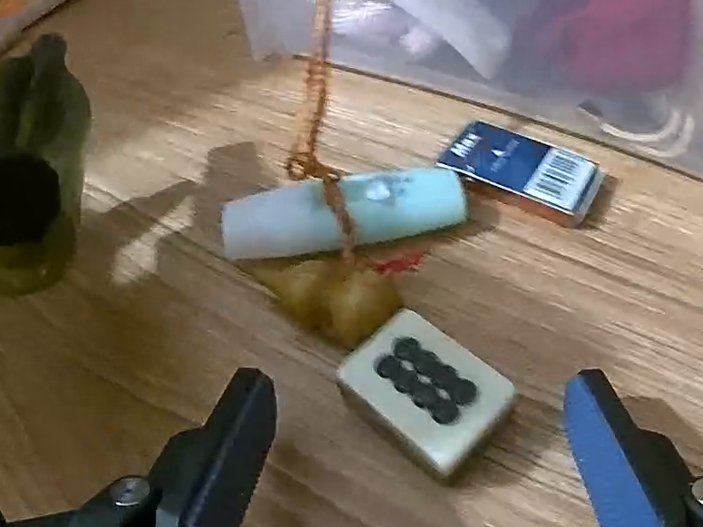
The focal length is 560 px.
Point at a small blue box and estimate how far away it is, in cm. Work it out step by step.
Pixel: (518, 169)
Edge pixels: (451, 141), (593, 198)
Size in the image = √((593 − 451)² + (198 − 141)²) = 153 px
Physical size ≈ 5.0 cm
Depth = focal length × physical size ÷ size in the image = 560 × 5.0 ÷ 153 = 18.3 cm
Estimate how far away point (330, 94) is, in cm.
22.0
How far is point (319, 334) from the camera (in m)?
0.146
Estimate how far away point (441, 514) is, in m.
0.114
